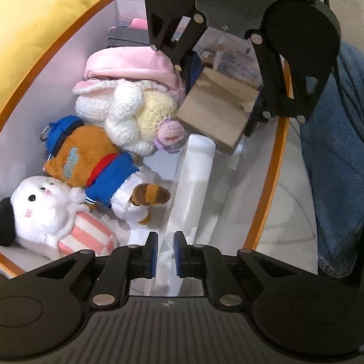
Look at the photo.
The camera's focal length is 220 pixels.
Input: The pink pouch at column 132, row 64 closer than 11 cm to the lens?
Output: no
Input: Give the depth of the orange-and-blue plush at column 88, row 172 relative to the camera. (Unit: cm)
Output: The depth is 17.0 cm.
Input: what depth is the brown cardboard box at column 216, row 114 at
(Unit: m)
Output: It's roughly 0.171 m from the lens.
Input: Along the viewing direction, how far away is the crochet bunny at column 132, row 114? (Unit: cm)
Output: I'd estimate 17.8 cm.
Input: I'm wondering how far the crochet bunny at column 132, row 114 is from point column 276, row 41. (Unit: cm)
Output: Somewhere around 12.8 cm.
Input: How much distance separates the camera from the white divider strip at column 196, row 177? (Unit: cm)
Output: Maybe 16.2 cm.
